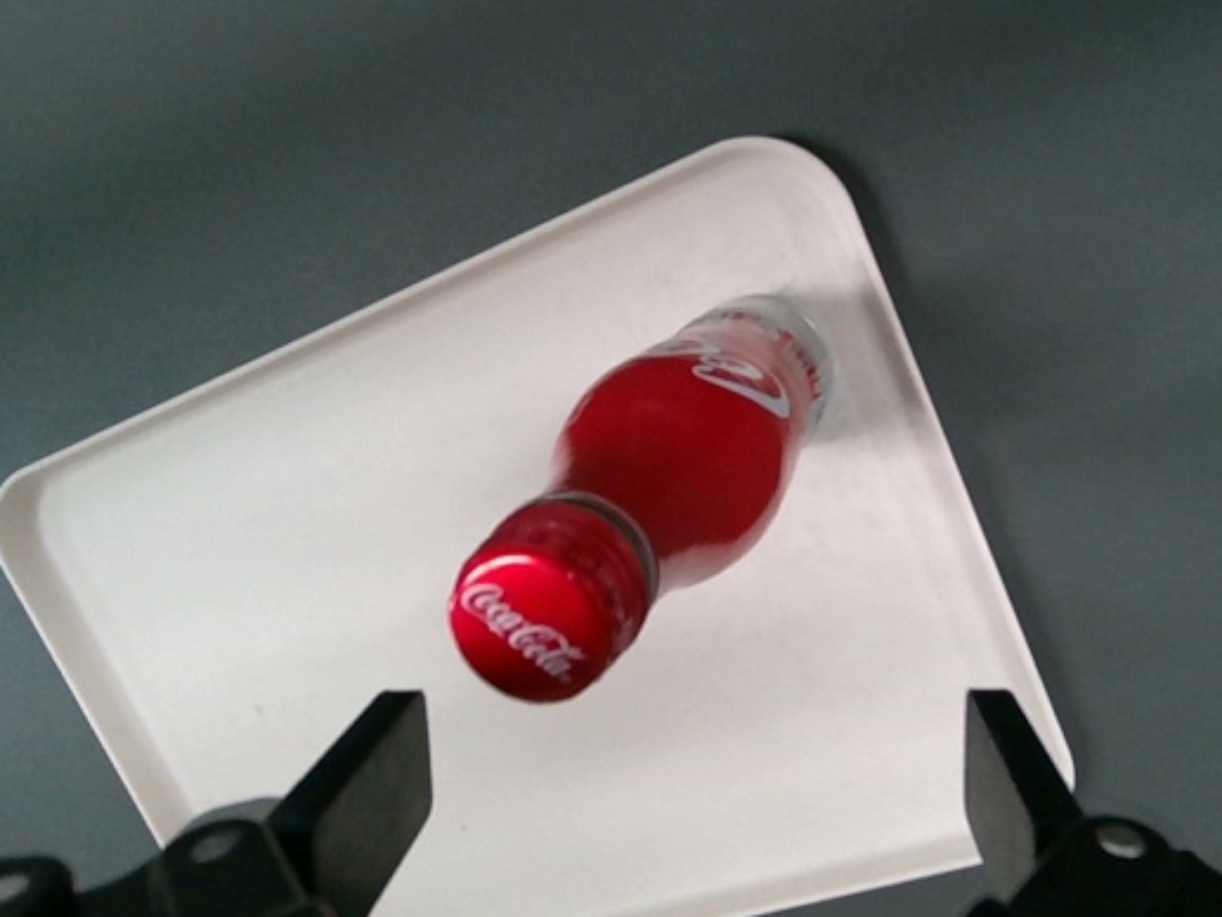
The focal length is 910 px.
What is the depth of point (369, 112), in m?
0.307
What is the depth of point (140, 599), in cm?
36.9
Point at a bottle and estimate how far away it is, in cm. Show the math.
Position in the image: (677, 447)
Endpoints: (572, 415), (709, 575)
Size in the image = sqrt((709 - 572)^2 + (575 - 415)^2) = 211 px
True size: about 4.4 cm
Distance from the camera = focal length * true size / size in the image = 910 * 4.4 / 211 = 19.0 cm
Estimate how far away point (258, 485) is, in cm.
34.7
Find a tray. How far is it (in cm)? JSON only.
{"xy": [230, 566], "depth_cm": 35.8}
